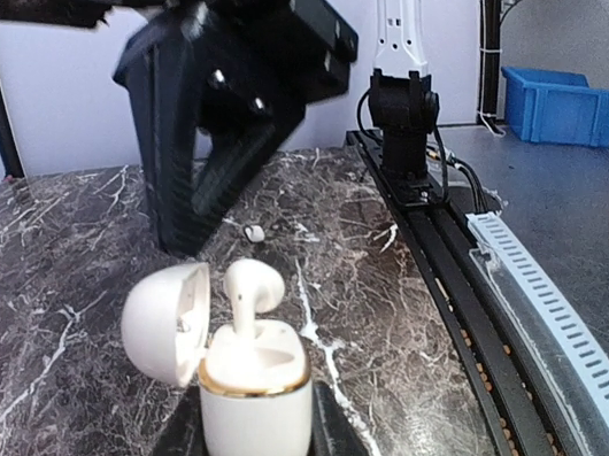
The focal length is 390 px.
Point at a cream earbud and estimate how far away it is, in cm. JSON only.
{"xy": [254, 285], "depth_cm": 10.5}
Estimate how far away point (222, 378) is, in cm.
6.5
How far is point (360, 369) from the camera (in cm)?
26.0
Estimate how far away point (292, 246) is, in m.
0.415
